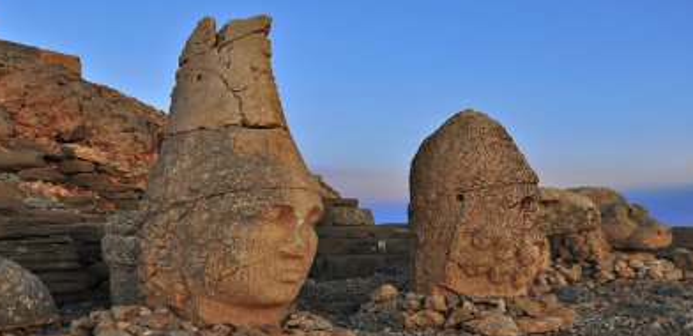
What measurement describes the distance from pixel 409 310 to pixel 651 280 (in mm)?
5804

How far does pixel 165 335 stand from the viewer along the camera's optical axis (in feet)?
19.7

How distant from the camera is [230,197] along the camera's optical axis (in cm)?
635

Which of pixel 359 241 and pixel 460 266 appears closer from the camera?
pixel 460 266

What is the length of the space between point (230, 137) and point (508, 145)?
3.65 m

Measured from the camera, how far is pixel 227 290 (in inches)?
242

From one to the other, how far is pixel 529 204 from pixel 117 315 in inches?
193

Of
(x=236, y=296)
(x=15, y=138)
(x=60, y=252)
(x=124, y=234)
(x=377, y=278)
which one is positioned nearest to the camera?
(x=236, y=296)

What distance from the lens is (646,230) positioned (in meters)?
13.6

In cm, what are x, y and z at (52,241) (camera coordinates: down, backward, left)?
(105, -1038, 421)

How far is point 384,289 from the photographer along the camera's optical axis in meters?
9.15

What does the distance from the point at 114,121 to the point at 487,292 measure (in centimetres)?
1267

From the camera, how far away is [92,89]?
19839 mm

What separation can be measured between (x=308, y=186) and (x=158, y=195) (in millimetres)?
1418

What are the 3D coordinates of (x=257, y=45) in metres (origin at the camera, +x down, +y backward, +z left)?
(-1.15, -6.95, 0.84)

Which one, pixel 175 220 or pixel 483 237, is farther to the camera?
pixel 483 237

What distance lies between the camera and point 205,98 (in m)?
6.88

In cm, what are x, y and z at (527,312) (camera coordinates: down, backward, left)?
(163, -825, -205)

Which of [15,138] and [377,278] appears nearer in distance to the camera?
[377,278]

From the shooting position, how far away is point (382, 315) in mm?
8669

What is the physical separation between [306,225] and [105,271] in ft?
17.2

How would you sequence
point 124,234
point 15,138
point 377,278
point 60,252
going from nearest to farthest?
point 124,234 → point 60,252 → point 377,278 → point 15,138

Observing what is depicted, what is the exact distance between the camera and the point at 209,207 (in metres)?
6.38
